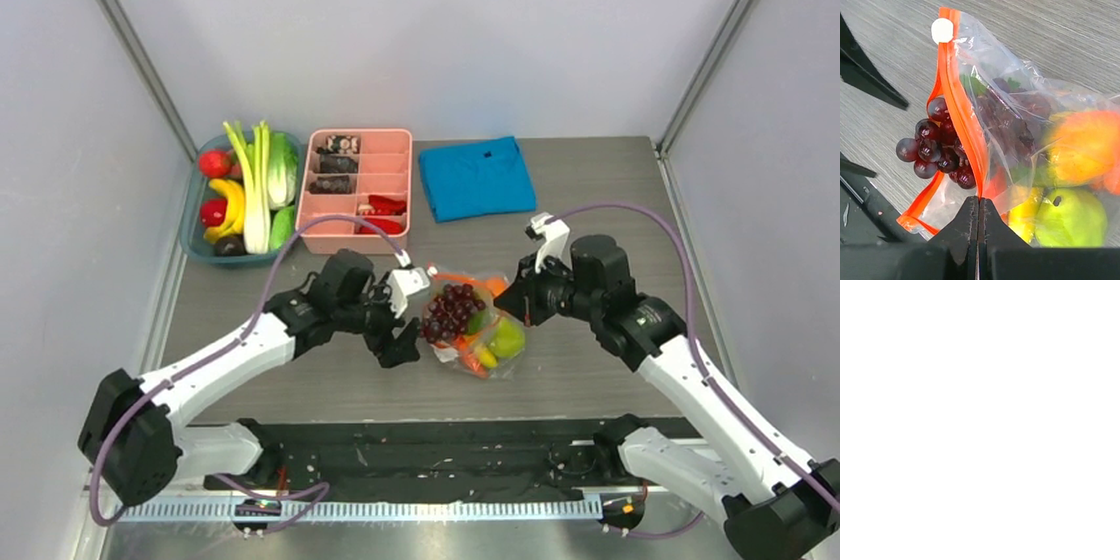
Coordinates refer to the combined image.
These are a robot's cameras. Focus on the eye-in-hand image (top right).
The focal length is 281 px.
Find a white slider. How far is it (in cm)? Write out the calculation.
Pixel: (942, 30)
Edges: (931, 31), (953, 31)
Apparent size = 953 - 931 = 22 px
Actual size ≈ 1.5 cm
Depth = focal length · actual size / apparent size = 281 · 1.5 / 22 = 19.2 cm
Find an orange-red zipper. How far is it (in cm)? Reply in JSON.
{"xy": [963, 122], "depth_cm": 14.7}
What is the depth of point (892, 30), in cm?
45.3
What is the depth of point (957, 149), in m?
0.22
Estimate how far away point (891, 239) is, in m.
0.41
